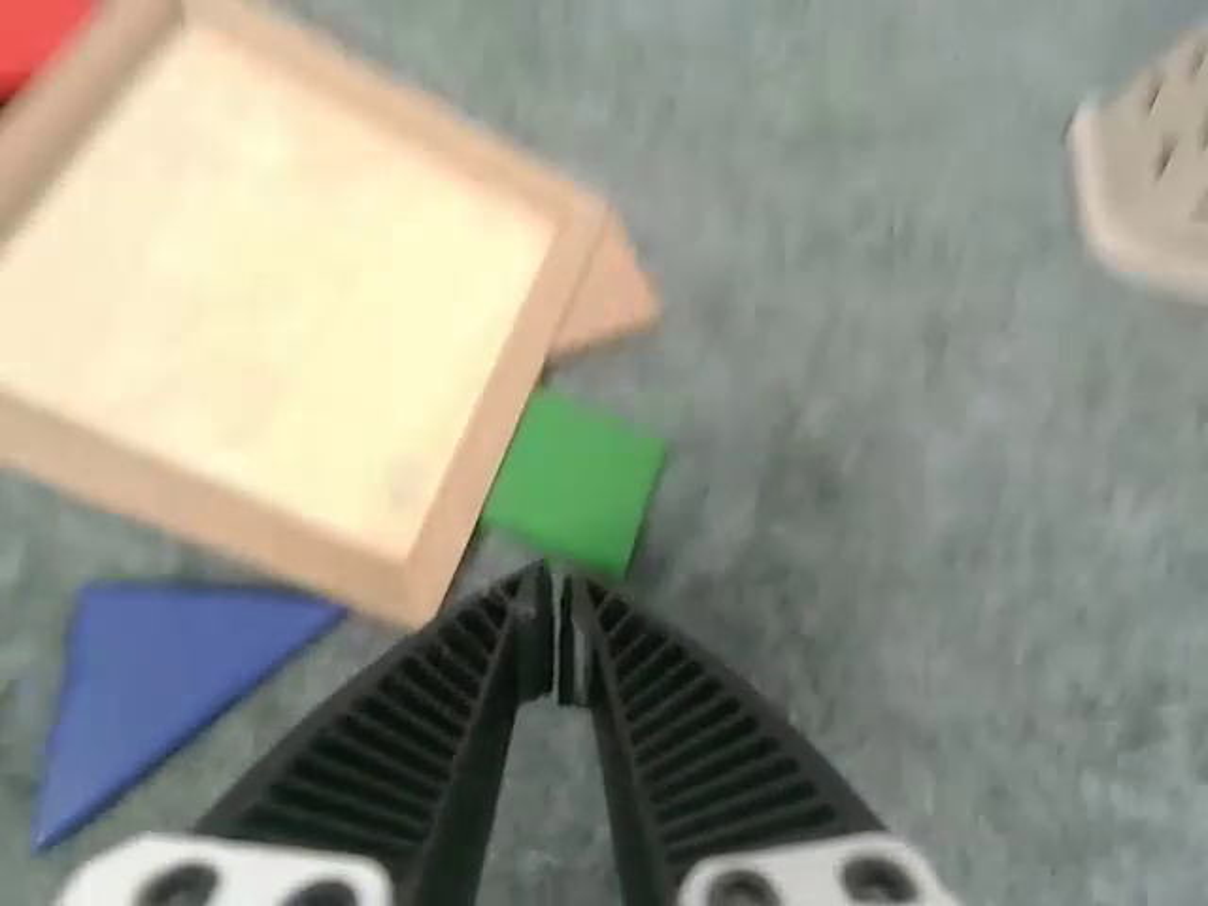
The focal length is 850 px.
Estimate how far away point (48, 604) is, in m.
0.165
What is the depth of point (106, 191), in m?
0.186
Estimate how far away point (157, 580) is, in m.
0.172
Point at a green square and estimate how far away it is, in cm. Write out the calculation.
Location: (576, 482)
Opposite edges: (506, 455), (647, 511)
Apparent size = sqrt((647 - 506)**2 + (511 - 455)**2) = 152 px
Actual size ~ 3.5 cm
Depth = focal length * actual size / apparent size = 850 * 3.5 / 152 = 19.6 cm
